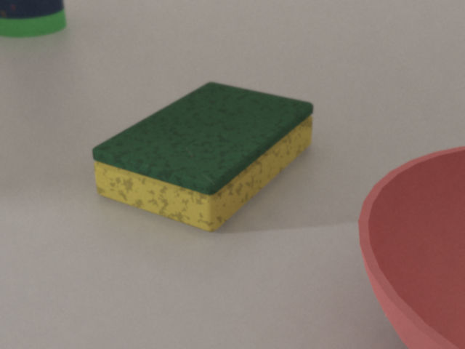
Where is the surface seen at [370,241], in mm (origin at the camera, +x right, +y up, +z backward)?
(42, -21, -197)

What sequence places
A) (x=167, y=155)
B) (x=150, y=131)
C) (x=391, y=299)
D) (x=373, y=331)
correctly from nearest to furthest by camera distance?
1. (x=391, y=299)
2. (x=373, y=331)
3. (x=167, y=155)
4. (x=150, y=131)

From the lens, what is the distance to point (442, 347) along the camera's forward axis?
15.2 centimetres

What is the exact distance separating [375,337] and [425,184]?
6.0 centimetres

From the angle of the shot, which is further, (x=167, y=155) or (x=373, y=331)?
(x=167, y=155)

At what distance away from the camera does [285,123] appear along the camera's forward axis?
1.013 feet

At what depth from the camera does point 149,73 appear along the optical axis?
0.445m

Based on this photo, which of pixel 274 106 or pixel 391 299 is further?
pixel 274 106

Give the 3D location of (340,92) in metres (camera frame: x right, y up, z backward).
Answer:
(0.069, 0.052, -0.411)

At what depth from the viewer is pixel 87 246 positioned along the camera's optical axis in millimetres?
263

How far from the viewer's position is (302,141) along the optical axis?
0.330 metres

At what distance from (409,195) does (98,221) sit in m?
0.131

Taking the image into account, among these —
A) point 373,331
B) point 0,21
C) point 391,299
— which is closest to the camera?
point 391,299

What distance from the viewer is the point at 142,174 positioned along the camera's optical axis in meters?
0.275

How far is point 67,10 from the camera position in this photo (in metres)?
0.595

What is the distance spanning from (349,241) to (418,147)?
10.0cm

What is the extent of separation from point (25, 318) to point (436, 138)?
233mm

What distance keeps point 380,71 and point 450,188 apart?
21.7cm

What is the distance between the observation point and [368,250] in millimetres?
187

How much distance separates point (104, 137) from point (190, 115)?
62mm

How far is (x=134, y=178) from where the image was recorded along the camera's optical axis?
27.9cm

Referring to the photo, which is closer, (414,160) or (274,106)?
(414,160)

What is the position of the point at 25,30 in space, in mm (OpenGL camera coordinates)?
(-166, 115, -517)
